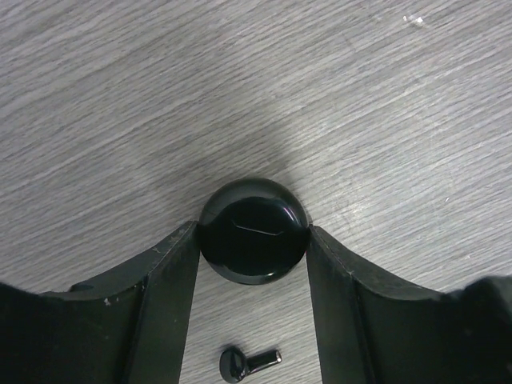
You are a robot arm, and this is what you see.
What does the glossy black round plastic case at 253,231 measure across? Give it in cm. 4.7 cm.
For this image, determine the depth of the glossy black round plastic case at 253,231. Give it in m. 0.131 m.
